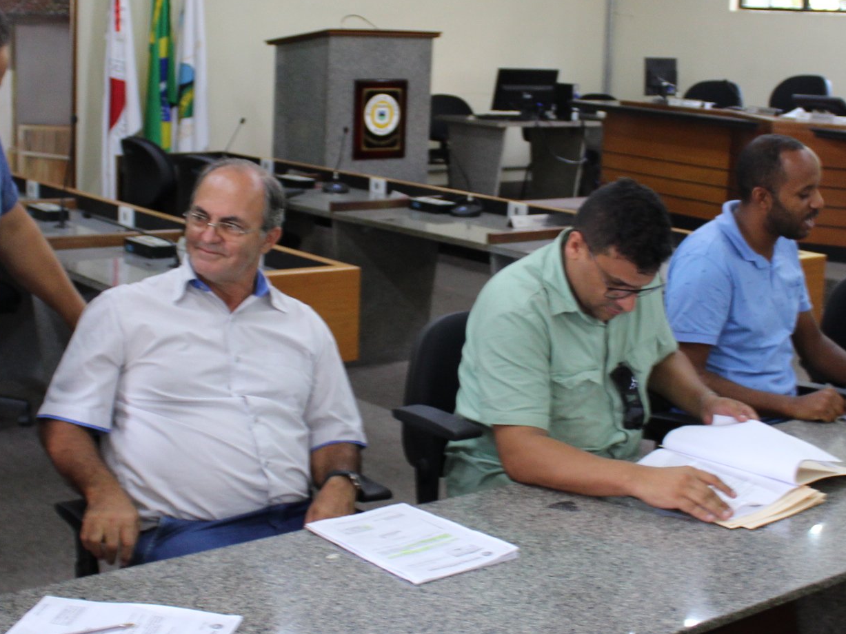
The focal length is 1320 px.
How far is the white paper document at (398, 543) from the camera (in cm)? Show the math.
Endpoints: (306, 525), (517, 552)
Real size ≈ 32.3 cm
Size in the image = √((517 − 306)² + (552 − 525)²) = 213 px
Depth = focal length × real size / size in the image = 1320 × 32.3 / 213 = 200.2 cm
